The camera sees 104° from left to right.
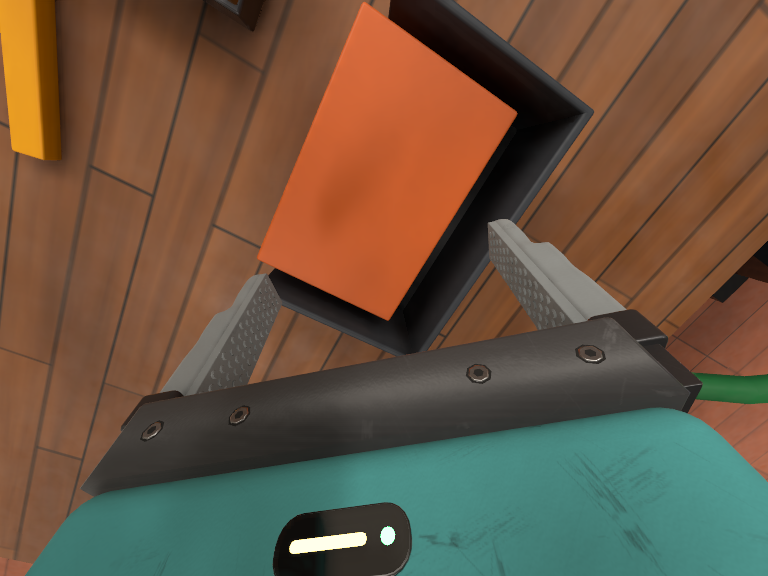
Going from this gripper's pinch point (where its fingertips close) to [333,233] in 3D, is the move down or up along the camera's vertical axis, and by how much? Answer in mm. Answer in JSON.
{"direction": "up", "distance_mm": 25}

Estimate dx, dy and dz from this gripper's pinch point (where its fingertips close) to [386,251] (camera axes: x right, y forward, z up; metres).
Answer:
(0.005, 0.052, 0.013)

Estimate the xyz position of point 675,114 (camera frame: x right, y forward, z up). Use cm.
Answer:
(24.2, 24.9, 14.4)

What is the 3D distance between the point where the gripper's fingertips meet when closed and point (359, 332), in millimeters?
81

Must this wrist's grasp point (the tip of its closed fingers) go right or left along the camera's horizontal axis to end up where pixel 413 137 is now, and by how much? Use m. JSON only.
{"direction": "right", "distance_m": 0.021}

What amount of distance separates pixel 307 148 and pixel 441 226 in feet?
0.316

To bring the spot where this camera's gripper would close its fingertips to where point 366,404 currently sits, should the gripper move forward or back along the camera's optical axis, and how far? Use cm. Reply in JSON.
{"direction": "back", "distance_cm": 9.4}

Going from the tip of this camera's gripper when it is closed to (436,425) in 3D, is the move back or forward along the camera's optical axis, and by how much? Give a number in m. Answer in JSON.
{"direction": "back", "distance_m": 0.101}

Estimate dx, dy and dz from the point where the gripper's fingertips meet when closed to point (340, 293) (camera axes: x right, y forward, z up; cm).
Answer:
(-2.8, 6.3, -1.5)

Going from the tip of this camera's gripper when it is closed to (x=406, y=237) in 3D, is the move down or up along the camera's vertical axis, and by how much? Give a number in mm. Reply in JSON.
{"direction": "up", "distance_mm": 22}

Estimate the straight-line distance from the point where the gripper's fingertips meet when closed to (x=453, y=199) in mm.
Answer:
78

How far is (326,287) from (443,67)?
0.150 metres

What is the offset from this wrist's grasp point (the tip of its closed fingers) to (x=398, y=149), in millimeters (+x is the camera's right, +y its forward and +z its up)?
(12, 29, 72)

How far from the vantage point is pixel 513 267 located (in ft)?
0.380

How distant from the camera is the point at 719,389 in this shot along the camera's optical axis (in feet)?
1.945

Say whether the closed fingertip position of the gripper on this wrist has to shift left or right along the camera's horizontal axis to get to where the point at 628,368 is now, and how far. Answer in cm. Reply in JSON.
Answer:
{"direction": "right", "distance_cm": 4.6}

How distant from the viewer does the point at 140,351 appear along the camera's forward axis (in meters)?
0.310

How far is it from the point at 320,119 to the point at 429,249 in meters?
0.103

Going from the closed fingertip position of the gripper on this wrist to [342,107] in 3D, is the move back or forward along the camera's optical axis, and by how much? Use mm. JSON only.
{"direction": "forward", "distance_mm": 19}

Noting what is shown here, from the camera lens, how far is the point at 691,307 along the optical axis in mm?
320
